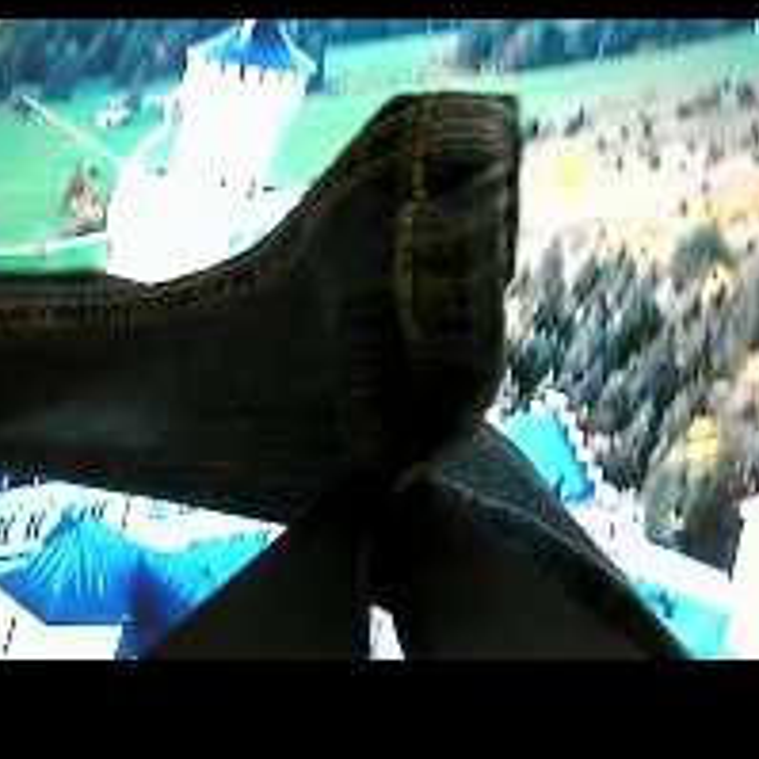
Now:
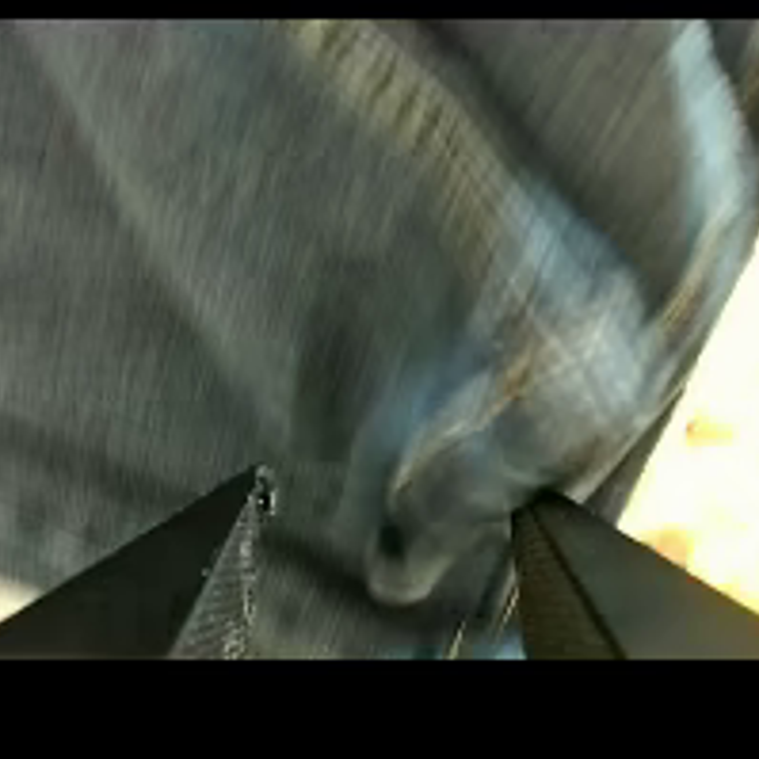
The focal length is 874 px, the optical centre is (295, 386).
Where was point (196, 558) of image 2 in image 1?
on the gripper
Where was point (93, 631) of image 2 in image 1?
on the gripper
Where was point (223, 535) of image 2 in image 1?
on the gripper
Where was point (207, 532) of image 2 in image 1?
on the gripper
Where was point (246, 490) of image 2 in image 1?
on the gripper
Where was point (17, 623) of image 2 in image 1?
on the gripper
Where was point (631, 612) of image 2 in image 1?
on the gripper
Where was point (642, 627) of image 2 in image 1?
on the gripper
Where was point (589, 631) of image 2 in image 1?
on the gripper
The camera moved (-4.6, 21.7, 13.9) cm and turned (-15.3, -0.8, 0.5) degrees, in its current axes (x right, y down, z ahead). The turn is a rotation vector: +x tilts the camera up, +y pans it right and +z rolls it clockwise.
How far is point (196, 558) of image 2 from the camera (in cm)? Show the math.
In image 1: it moves with the camera, so can't triangulate
Estimated depth: about 12.5 cm
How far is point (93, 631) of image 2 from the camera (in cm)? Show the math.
In image 1: it moves with the camera, so can't triangulate
Estimated depth: about 10.3 cm
